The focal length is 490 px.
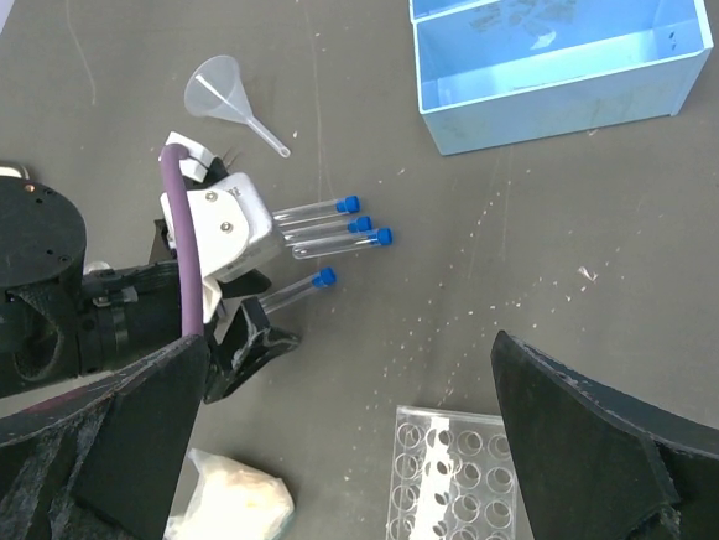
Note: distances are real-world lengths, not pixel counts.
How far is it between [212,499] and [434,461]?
0.160 m

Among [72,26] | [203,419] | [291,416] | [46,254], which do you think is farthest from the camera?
[72,26]

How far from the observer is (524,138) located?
361mm

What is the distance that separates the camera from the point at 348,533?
33.6 centimetres

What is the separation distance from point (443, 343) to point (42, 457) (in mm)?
299

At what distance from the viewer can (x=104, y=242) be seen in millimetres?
496

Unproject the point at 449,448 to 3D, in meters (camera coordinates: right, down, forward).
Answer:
(0.062, 0.122, 0.327)

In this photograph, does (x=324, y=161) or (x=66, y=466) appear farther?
(x=324, y=161)

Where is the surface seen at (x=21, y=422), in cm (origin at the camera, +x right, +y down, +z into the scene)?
(-5.7, 2.6, 8.0)

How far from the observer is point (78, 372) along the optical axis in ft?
0.825

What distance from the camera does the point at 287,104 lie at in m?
0.459

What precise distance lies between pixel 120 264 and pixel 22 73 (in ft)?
1.165

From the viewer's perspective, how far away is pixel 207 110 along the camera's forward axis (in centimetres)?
45.7

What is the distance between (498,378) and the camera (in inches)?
5.76

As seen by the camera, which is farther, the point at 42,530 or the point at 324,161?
the point at 324,161

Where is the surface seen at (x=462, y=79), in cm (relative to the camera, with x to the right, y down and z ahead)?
(8.3, -15.3, 39.3)

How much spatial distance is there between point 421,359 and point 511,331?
6.7cm

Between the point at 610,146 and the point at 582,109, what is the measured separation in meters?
0.040

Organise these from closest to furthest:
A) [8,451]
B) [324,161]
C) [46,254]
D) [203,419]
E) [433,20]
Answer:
1. [8,451]
2. [46,254]
3. [433,20]
4. [203,419]
5. [324,161]

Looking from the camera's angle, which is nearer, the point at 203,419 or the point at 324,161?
the point at 203,419

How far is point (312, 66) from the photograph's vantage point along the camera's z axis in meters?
0.462

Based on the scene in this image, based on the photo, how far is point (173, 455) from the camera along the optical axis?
0.403ft

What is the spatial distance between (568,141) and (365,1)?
24.1 centimetres
